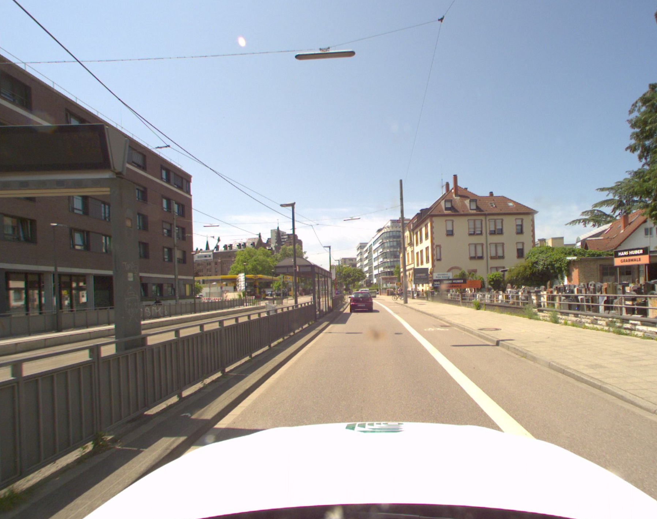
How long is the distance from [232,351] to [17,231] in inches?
1101

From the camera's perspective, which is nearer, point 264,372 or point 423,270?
point 264,372

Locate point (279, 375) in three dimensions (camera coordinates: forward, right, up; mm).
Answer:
(6533, -860, -2119)

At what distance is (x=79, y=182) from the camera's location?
4.36 meters

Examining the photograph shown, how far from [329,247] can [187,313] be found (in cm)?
1171

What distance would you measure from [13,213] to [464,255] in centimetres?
4469

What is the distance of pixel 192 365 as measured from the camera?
5327 millimetres

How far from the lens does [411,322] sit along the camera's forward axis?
638 inches

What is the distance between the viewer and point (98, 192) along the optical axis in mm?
4281

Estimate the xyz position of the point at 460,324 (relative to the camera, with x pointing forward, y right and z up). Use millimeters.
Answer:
(13540, 5323, -2561)

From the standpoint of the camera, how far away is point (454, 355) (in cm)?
773

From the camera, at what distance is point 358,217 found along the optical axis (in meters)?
36.0

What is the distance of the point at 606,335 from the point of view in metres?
8.38

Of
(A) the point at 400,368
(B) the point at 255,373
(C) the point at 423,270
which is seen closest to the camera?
(B) the point at 255,373

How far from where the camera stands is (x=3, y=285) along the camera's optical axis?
82.8ft

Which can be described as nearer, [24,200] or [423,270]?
[24,200]

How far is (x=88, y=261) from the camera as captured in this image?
32.2m

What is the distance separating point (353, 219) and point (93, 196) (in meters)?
32.0

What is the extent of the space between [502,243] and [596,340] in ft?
142

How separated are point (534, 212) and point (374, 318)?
39155 millimetres

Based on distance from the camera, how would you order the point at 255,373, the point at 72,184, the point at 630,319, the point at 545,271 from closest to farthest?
the point at 72,184
the point at 255,373
the point at 630,319
the point at 545,271

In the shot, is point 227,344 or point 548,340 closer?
point 227,344

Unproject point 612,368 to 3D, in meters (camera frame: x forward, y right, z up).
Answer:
(5.44, 4.89, -1.84)
